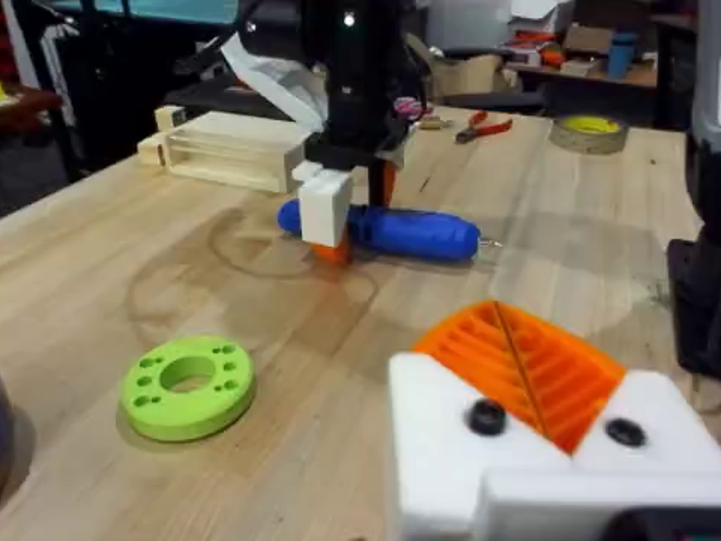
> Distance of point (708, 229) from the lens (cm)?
That's 42 cm.
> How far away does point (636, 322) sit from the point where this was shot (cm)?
About 45 cm.
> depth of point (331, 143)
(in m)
About 0.48 m.
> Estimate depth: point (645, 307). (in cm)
Around 47 cm.
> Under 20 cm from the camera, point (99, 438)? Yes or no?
No.
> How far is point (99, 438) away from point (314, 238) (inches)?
That's roughly 9 in.
